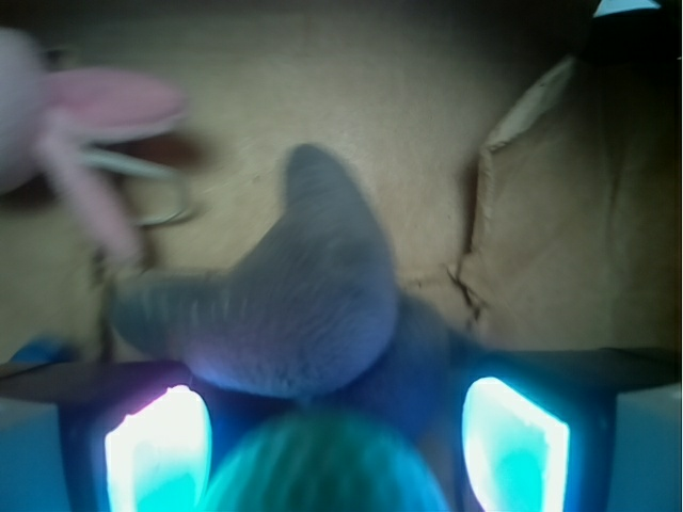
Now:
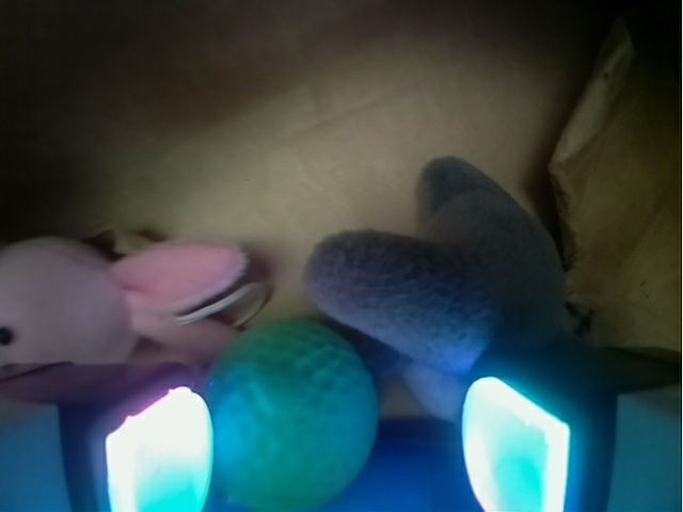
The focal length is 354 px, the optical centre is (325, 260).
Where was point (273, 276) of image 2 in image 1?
[206, 171]
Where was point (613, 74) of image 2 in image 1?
[549, 85]
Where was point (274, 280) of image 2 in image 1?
[206, 174]
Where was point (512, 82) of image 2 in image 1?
[468, 89]
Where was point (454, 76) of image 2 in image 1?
[424, 65]
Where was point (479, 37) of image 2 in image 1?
[454, 44]
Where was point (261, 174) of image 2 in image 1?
[231, 75]
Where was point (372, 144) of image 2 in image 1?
[341, 91]
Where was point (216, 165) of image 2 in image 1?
[191, 50]
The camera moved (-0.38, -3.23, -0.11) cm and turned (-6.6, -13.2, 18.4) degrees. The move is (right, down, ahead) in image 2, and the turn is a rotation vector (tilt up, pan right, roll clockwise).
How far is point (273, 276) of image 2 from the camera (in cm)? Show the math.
In image 1: (206, 171)
Lens distortion: small
Without the rotation = (206, 171) rotated by (6.6, 13.2, -18.4) degrees = (261, 162)
Disparity in y = 162 - 276 = -114 px
Pixels from centre = 162 - 260 = -98 px
Depth = (focal length * move down - pixels from centre * move ahead) / disparity = (354 * (-3.23) - (-98) * (-0.11)) / (-114) = (-1143.42 - 10.78) / (-114) = -1154.2 / (-114) = 10.1 cm
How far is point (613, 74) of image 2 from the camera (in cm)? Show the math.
In image 1: (549, 85)
Lens distortion: too large to triangulate
Depth ~ 6.4 cm
